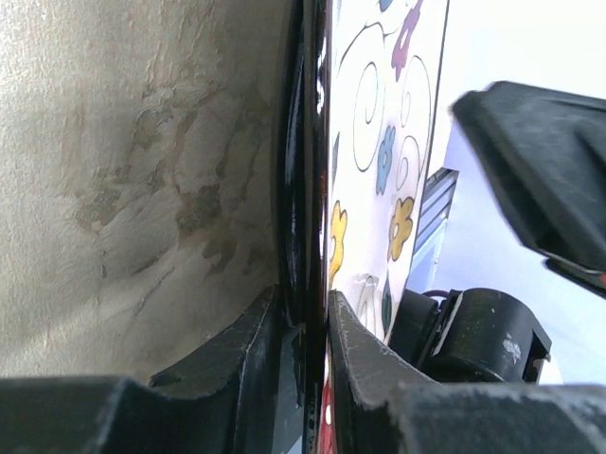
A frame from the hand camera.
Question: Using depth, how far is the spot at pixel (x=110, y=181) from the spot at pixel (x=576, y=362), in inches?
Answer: 26.1

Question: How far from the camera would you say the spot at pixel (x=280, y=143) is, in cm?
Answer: 11.1

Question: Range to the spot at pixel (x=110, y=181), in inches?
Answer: 5.3

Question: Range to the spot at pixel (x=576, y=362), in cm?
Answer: 56.5

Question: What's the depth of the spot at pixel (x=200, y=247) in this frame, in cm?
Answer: 18.1

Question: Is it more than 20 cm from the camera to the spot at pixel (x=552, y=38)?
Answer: Yes.

